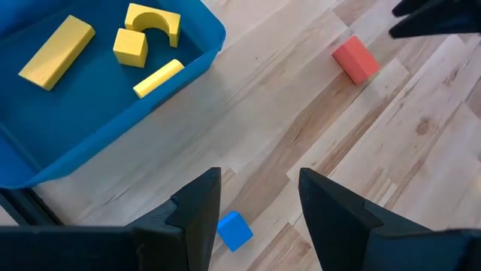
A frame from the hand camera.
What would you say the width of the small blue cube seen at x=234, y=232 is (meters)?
Approx. 0.030 meters.
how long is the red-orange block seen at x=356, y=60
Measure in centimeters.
Approx. 5.8 centimeters.
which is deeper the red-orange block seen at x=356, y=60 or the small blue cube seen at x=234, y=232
The red-orange block.
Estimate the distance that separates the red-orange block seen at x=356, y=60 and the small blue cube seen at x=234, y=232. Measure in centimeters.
Approx. 28.6 centimeters.
